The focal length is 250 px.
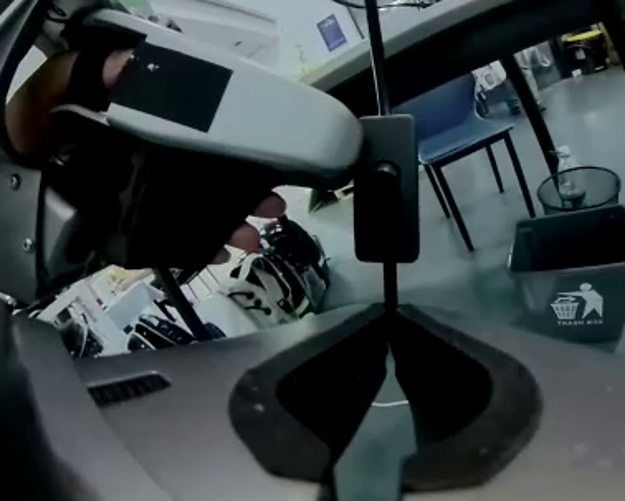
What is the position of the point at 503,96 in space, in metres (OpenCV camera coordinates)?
(2.449, -1.966, 2.199)

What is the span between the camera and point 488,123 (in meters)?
0.754

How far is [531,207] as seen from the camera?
0.721 meters

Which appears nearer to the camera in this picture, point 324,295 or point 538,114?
point 538,114

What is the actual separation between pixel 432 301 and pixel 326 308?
544mm

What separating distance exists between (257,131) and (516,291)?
0.852m

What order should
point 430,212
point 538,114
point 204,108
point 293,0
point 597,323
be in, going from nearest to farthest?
point 204,108, point 597,323, point 538,114, point 430,212, point 293,0

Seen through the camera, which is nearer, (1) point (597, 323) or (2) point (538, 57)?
(1) point (597, 323)

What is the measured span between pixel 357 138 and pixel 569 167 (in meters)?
0.845

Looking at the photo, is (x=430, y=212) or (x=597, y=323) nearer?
(x=597, y=323)

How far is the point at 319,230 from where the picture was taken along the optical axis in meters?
2.271

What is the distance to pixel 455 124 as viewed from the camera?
95.3 centimetres

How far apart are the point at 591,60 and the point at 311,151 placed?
4013 millimetres

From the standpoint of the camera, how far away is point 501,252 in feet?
2.506

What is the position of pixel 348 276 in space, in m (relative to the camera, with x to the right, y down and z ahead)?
(0.185, 0.144, 1.361)

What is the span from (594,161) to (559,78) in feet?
9.073

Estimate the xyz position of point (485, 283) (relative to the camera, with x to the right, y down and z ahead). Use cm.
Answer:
(56.9, 14.2, 72.9)

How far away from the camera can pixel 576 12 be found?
7.7 centimetres

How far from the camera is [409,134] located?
0.088m

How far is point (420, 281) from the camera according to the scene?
959 mm

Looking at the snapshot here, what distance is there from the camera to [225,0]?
201.7cm

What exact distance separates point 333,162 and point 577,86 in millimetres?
3446

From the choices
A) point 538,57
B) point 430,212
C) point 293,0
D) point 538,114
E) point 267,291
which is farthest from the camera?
point 293,0
